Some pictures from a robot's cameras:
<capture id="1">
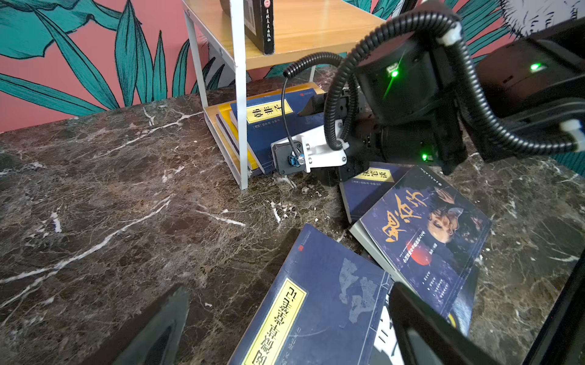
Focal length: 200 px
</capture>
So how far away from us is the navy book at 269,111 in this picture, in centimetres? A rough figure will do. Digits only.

37

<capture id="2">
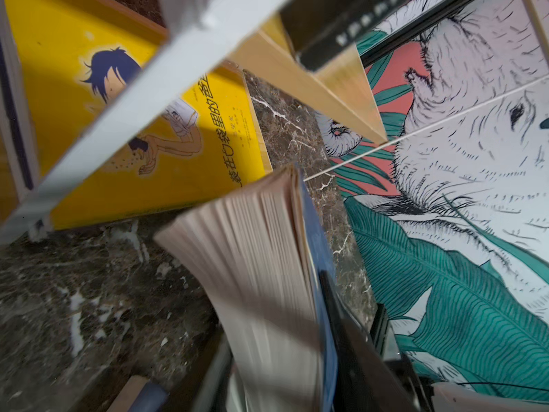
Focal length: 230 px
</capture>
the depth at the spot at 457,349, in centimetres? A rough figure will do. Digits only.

68

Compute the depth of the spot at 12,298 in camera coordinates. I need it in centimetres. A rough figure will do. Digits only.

16

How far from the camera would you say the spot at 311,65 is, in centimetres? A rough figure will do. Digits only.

7

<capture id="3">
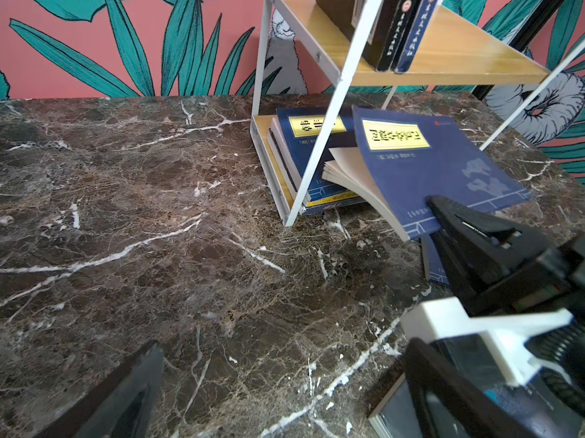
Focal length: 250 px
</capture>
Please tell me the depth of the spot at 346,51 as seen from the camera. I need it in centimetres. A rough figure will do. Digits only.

22

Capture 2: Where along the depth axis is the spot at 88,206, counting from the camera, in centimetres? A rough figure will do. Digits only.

15

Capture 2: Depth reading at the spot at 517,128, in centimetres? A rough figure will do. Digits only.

55

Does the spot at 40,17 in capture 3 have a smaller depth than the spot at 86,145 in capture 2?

no

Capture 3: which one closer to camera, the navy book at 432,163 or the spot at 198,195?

navy book at 432,163

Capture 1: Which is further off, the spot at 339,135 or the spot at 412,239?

spot at 412,239

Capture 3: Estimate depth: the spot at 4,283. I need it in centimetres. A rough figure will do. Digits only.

24

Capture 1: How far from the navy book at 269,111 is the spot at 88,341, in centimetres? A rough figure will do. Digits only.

36

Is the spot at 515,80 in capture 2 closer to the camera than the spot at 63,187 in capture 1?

no

